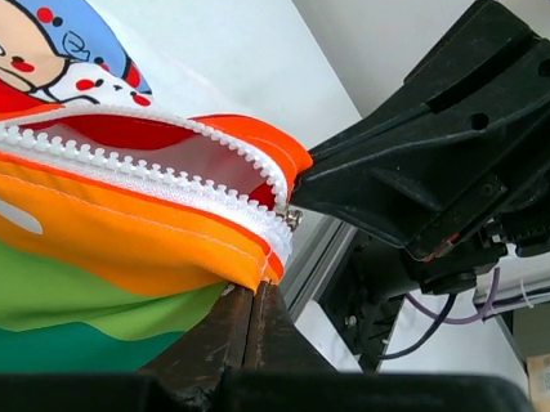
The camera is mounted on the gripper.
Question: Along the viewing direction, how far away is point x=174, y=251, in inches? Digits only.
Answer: 5.5

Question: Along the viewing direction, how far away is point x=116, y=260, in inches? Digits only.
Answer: 5.9

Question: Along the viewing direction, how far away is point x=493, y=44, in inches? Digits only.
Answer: 8.1

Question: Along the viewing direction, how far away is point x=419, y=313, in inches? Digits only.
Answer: 26.0

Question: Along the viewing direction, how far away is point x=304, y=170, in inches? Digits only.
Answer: 7.2

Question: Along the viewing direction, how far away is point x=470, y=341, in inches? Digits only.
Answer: 29.7

